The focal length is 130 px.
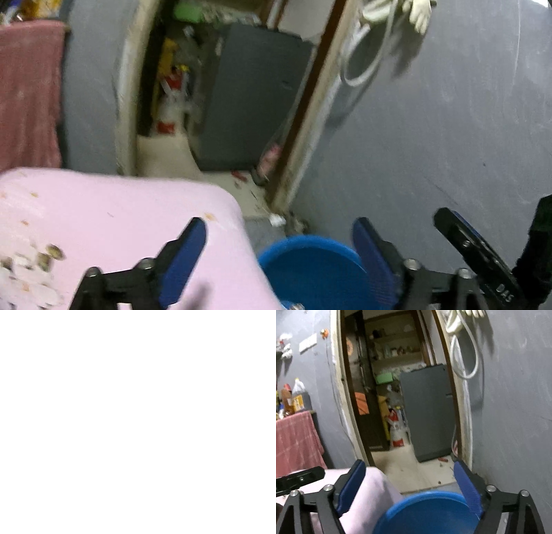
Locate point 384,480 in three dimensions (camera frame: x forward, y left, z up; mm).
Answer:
(350, 84, -171)

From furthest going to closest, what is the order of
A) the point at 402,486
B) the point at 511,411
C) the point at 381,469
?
the point at 381,469, the point at 402,486, the point at 511,411

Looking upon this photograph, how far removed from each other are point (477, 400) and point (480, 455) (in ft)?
1.268

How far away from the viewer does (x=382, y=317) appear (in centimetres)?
162.3

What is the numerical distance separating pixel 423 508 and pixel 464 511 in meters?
0.123

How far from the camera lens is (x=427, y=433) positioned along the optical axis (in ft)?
3.849

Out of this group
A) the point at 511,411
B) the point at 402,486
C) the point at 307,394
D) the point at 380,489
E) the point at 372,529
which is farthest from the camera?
the point at 402,486

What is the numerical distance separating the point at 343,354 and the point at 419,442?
0.959m

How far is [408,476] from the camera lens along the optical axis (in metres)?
1.099

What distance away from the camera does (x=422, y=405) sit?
43.80 inches

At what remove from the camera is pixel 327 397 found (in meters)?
0.692

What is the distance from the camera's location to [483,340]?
522mm

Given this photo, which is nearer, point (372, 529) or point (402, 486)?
point (372, 529)

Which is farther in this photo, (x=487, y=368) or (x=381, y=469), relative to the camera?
(x=381, y=469)

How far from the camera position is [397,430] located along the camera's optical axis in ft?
5.555

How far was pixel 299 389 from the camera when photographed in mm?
597

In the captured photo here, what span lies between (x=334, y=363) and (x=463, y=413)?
0.864 metres

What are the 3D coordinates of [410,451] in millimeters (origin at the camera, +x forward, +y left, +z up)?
(1544, 46, -353)

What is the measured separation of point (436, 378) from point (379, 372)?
3.696 feet

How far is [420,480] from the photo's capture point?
39.90 inches

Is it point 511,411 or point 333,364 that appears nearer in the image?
point 511,411

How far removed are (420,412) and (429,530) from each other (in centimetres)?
90.3

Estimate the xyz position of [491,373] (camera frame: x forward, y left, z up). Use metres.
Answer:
(0.565, -0.406, 0.255)
